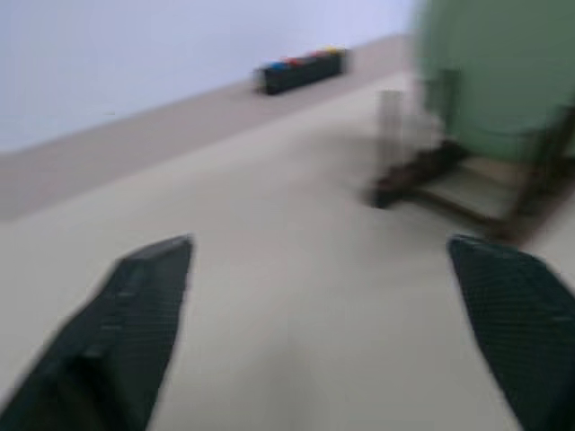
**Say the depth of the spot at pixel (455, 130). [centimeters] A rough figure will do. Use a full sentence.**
The camera sees the spot at pixel (455, 130) at a depth of 31 cm.

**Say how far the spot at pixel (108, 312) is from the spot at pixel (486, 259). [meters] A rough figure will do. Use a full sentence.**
As the crow flies, the spot at pixel (108, 312) to the spot at pixel (486, 259) is 0.08 m.

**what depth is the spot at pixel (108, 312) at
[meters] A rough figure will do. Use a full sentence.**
From where the picture was taken, the spot at pixel (108, 312) is about 0.06 m away.

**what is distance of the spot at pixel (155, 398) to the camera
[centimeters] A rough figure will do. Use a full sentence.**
The z-distance from the camera to the spot at pixel (155, 398) is 7 cm.

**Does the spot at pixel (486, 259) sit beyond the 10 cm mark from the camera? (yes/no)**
no

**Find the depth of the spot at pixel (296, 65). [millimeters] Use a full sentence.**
The distance from the camera to the spot at pixel (296, 65) is 595 mm.

